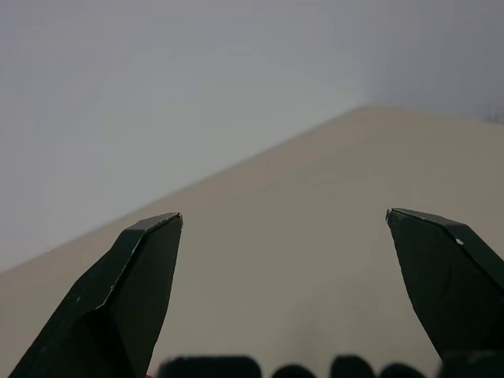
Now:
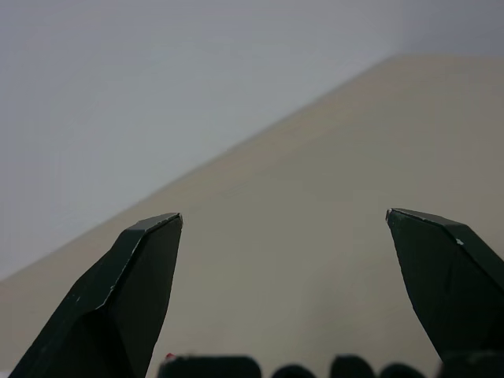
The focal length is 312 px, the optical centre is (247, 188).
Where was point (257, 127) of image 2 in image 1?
[236, 159]
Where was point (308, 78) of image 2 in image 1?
[287, 117]
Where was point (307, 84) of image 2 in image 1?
[286, 123]
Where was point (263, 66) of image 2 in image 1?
[246, 102]
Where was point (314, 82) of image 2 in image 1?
[293, 121]
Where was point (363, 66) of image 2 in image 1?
[338, 111]
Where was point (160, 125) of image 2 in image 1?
[140, 148]
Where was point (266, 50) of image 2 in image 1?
[250, 87]
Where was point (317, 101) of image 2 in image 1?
[295, 139]
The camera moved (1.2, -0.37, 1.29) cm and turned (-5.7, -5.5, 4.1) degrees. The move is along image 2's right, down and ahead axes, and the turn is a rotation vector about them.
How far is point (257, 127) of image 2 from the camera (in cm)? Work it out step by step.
In image 1: (236, 159)
Lens distortion: small
With the camera's turn undone = (236, 159) rotated by (5.7, 5.5, -4.1) degrees = (263, 127)
Disparity in x = 263 − 257 = 6 px, too small to triangulate
Depth by eye ≈ 61.8 cm
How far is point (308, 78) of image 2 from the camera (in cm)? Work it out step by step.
In image 1: (287, 117)
Lens distortion: small
With the camera's turn undone = (287, 117) rotated by (5.7, 5.5, -4.1) degrees = (313, 78)
Disparity in x = 313 − 308 = 5 px, too small to triangulate
Depth by eye ≈ 58.5 cm
